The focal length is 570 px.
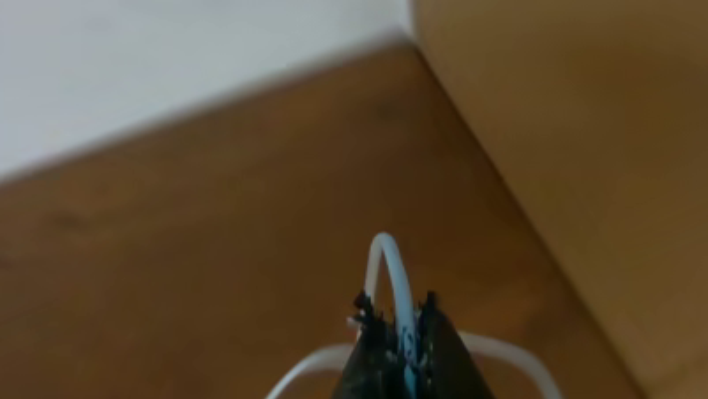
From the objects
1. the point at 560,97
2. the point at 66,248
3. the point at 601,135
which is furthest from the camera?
the point at 66,248

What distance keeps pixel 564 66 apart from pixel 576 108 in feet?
0.097

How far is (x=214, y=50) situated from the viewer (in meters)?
0.558

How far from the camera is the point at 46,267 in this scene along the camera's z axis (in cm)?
55.2

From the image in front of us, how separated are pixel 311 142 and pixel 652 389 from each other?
14.65 inches

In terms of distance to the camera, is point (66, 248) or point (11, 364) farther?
point (66, 248)

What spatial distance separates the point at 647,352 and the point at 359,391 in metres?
0.392

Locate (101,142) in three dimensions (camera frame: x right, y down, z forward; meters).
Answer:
(-0.256, -0.060, 0.601)

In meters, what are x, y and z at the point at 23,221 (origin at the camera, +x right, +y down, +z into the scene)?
(-0.321, 0.020, 0.583)

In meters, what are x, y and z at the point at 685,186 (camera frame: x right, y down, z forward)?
(0.176, -0.007, 0.291)

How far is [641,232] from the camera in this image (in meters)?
0.347

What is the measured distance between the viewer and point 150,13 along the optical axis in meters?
0.505

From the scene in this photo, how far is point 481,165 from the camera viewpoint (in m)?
0.548

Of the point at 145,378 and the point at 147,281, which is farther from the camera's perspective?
the point at 147,281

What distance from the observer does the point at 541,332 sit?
458mm

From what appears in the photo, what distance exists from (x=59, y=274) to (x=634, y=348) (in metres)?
0.492

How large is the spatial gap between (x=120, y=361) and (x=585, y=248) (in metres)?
0.385

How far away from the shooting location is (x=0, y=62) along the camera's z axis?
0.495m

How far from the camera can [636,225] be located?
0.351 meters

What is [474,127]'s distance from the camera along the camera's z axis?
55.8 cm

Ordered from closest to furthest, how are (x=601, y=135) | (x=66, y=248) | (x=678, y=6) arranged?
1. (x=678, y=6)
2. (x=601, y=135)
3. (x=66, y=248)

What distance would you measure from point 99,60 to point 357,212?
0.272 metres

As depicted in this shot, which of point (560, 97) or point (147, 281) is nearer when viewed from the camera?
point (560, 97)
